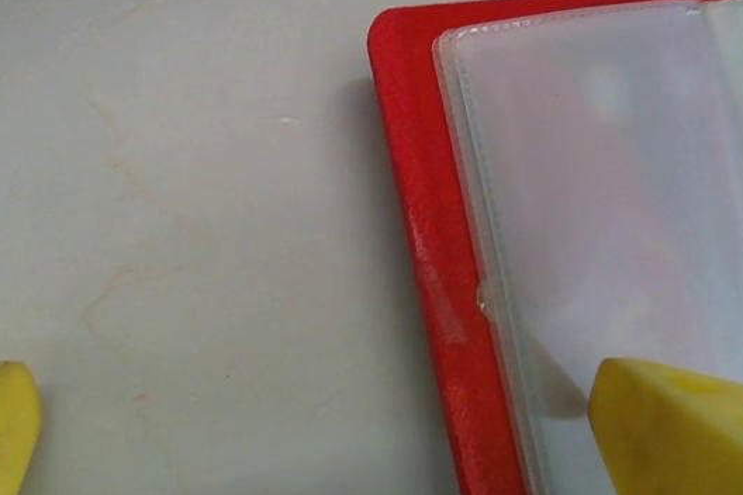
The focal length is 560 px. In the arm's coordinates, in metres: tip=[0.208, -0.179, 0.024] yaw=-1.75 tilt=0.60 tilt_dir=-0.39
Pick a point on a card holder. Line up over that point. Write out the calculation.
Card holder: pixel (601, 121)
Spot straight below the gripper: (303, 374)
Gap right in the picture ≈ 0.057 m
Gap up in the picture ≈ 0.048 m
Picture right, in the arm's axes = (cos(yaw), sin(yaw)) = (cos(-1.75), sin(-1.75)) = (-0.178, -0.984)
Picture up, in the arm's axes = (-sin(yaw), cos(yaw)) = (0.984, -0.178)
Move = gap right * picture right + gap up * picture up = 0.057 * (-0.178, -0.984) + 0.048 * (0.984, -0.178) = (0.037, -0.065) m
Target = tip + move = (0.208, -0.179) + (0.037, -0.065) = (0.245, -0.244) m
Length of the move = sqrt(0.037^2 + (-0.065)^2) = 0.075 m
Already lined up (within 0.02 m)? 0.075 >= 0.02, so no
